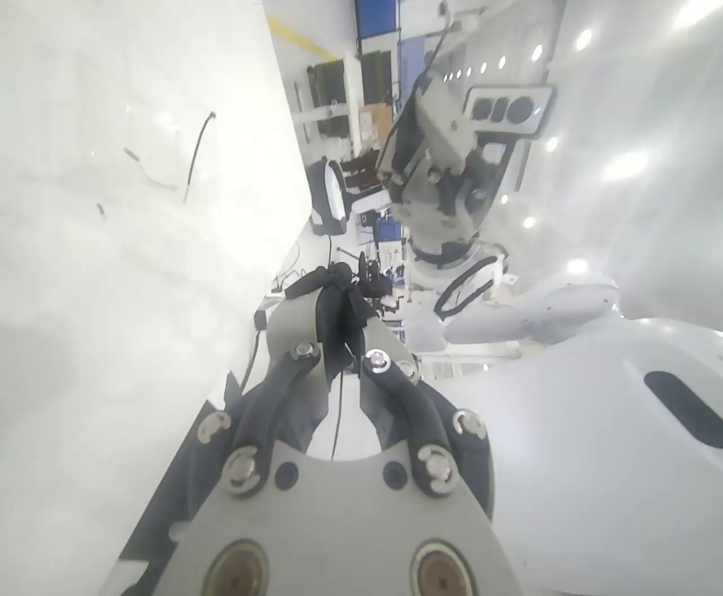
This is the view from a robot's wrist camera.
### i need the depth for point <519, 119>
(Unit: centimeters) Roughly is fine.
Around 20 cm

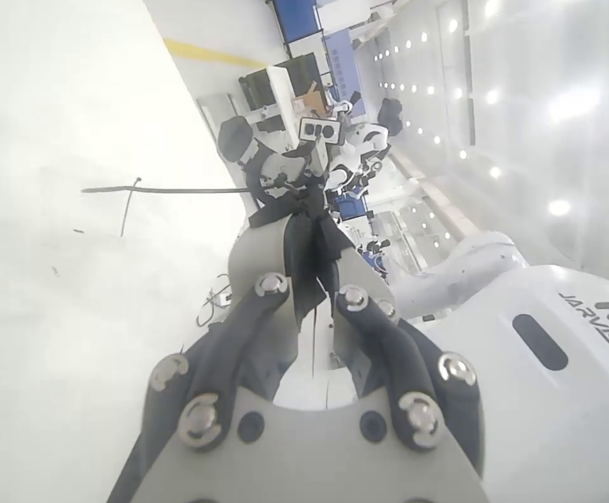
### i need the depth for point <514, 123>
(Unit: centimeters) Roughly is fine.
Around 415 cm

